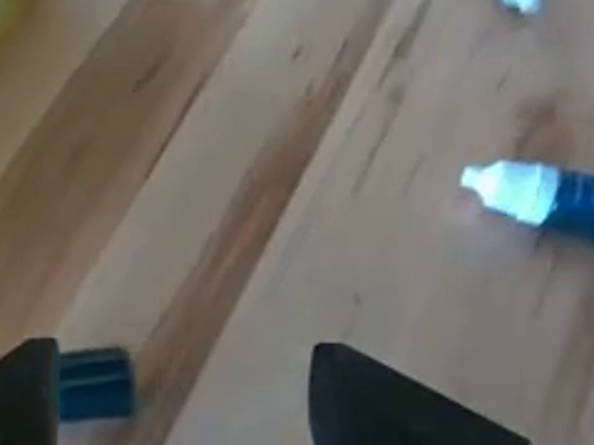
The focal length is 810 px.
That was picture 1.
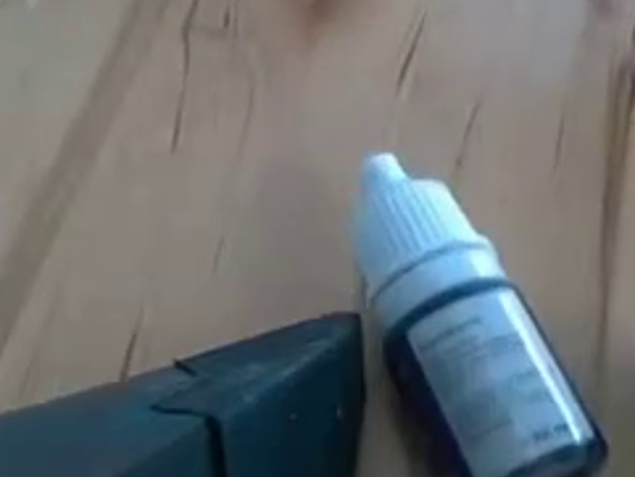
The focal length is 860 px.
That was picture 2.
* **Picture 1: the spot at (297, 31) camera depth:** 302 millimeters.
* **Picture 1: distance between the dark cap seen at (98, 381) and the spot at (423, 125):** 144 millimeters.
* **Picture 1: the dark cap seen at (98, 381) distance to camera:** 209 millimeters.
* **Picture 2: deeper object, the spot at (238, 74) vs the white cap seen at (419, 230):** The spot at (238, 74).
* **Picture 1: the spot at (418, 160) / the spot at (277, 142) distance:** 47 millimeters.
